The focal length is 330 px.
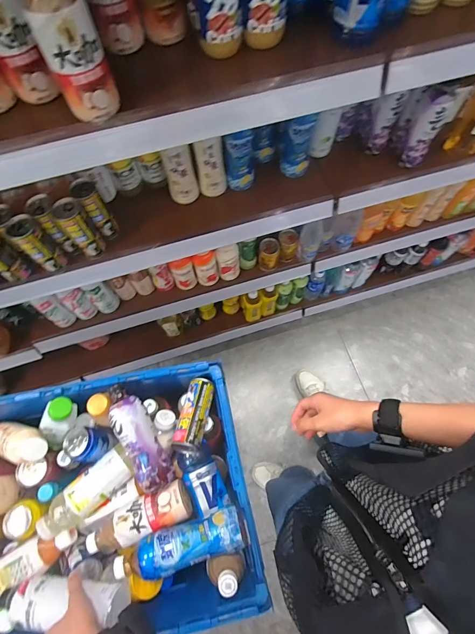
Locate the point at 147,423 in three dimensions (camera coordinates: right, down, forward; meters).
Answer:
(-0.165, 0.195, 0.604)

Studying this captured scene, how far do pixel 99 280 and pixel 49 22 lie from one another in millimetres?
573

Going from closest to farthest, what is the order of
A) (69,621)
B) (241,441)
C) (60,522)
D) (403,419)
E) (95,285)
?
(403,419) < (69,621) < (60,522) < (95,285) < (241,441)

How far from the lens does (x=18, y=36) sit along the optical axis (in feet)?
1.332

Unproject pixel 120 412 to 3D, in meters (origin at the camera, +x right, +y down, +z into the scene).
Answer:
(-0.211, 0.172, 0.593)

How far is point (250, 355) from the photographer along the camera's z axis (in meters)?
1.391

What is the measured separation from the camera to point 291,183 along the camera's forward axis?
83.1 cm

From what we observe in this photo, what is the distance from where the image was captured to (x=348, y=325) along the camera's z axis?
1.408 m

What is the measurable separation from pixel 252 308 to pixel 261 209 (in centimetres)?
40.7

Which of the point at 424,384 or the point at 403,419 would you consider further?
the point at 424,384

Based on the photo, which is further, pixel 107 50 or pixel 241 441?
pixel 241 441

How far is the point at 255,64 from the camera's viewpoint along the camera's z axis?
56.1cm

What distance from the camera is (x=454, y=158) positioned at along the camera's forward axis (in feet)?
2.693

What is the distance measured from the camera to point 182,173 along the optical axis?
2.268 feet

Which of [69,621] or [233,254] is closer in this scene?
[69,621]

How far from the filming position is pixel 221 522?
0.548 m

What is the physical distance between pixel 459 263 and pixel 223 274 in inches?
40.90

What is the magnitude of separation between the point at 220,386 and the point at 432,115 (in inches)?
27.15

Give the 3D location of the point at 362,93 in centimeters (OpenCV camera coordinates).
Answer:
(20.1, -35.8, 52.7)

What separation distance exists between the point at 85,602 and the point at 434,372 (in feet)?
4.393

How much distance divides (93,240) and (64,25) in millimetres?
377

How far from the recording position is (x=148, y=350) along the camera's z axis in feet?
4.368

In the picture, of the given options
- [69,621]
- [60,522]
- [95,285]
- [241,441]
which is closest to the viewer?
[69,621]
